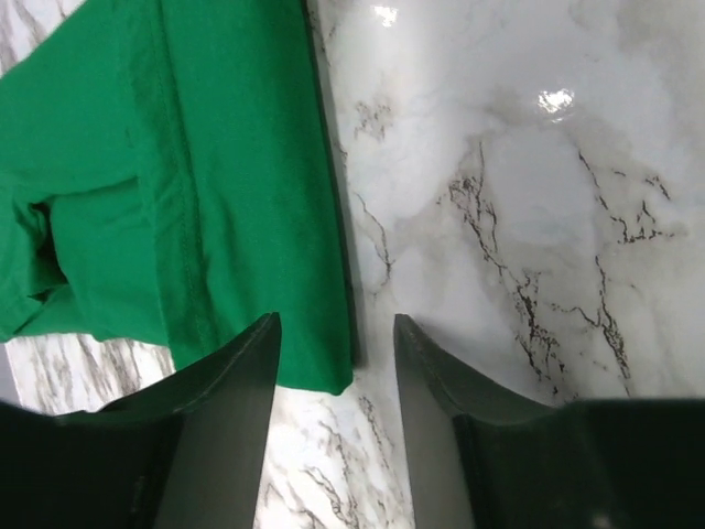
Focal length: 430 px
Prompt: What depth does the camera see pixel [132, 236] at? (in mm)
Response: 252 mm, roughly.

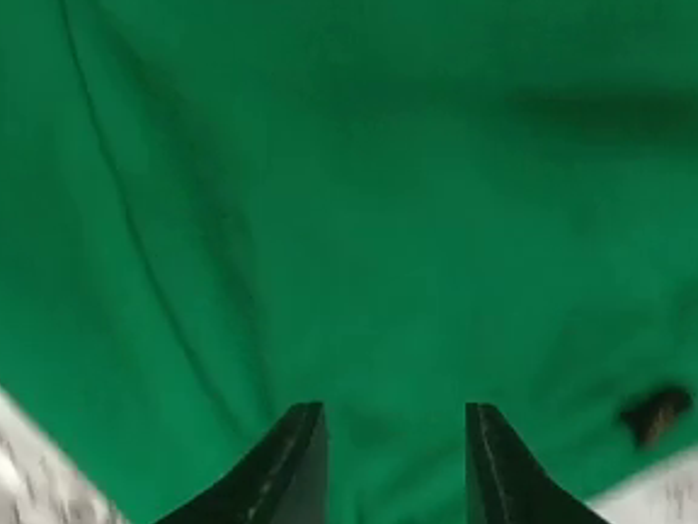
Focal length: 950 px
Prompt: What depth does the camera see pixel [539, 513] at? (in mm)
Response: 97 mm, roughly.

